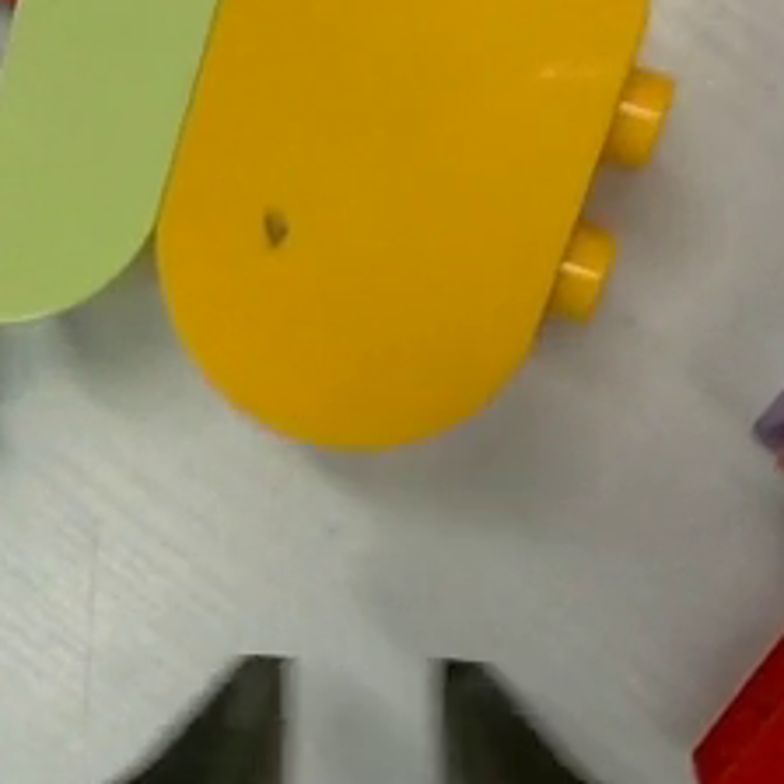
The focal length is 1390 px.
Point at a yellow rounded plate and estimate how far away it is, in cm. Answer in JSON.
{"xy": [421, 82], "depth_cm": 12.5}
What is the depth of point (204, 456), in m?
0.168
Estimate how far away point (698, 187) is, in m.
0.153
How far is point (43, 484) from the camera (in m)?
0.172
